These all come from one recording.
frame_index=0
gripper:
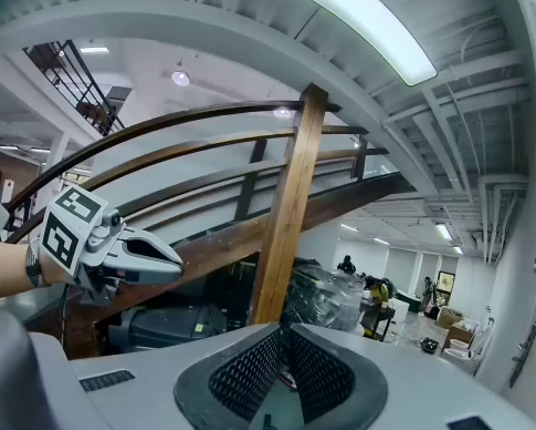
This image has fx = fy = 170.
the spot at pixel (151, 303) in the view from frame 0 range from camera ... 83 cm
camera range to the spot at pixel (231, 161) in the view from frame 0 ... 226 cm
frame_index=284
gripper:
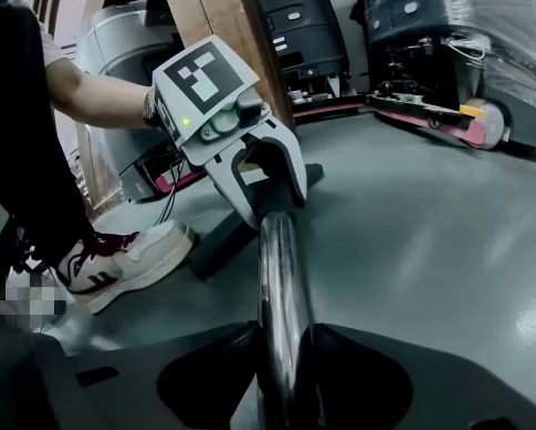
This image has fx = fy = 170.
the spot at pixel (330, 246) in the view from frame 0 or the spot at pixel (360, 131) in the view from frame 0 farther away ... The spot at pixel (330, 246) in the view from frame 0
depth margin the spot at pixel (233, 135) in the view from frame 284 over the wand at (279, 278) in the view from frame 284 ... 7 cm
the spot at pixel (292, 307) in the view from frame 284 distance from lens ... 9 cm
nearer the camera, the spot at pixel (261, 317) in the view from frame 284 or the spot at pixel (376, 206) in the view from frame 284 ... The spot at pixel (261, 317) in the view from frame 284
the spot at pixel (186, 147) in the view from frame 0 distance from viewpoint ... 78 cm
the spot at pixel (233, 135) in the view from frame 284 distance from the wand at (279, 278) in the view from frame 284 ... 15 cm
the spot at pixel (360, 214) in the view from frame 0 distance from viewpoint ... 416 cm
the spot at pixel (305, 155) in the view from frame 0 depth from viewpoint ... 95 cm
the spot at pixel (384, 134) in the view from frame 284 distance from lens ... 43 cm
